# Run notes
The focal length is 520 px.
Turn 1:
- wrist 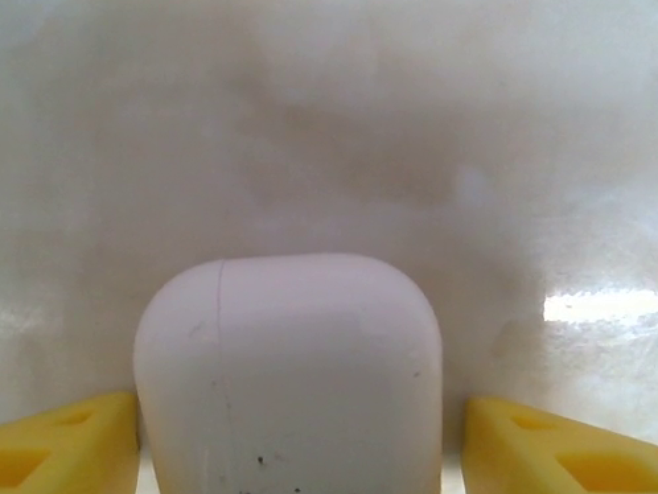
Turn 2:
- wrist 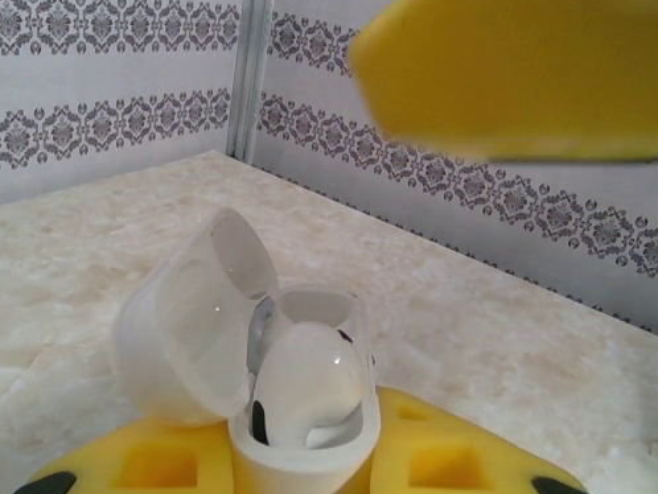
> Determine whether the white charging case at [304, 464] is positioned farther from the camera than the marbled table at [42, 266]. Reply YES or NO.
NO
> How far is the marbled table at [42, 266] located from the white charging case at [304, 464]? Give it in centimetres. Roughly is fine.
Taking depth into account, the marbled table at [42, 266] and the white charging case at [304, 464] are 52cm apart.
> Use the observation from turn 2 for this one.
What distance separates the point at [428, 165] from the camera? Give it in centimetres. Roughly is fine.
Measured from the camera, the point at [428, 165] is 78cm away.
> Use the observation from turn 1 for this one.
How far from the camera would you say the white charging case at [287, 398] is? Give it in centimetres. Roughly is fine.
Seen from the camera, the white charging case at [287, 398] lies at a depth of 7cm.
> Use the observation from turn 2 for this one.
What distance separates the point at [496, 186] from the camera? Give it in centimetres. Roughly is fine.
Along the camera's viewing axis, the point at [496, 186] is 73cm out.
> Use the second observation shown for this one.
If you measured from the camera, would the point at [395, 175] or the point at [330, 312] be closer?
Between the point at [395, 175] and the point at [330, 312], the one closer to the camera is the point at [330, 312].
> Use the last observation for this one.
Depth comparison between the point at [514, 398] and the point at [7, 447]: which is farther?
Given the point at [514, 398] and the point at [7, 447], the farther one from the lens is the point at [514, 398].
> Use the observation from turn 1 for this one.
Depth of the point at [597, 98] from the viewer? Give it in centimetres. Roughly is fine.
The point at [597, 98] appears at a camera distance of 8cm.
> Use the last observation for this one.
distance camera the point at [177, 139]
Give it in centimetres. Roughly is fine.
Seen from the camera, the point at [177, 139] lies at a depth of 81cm.
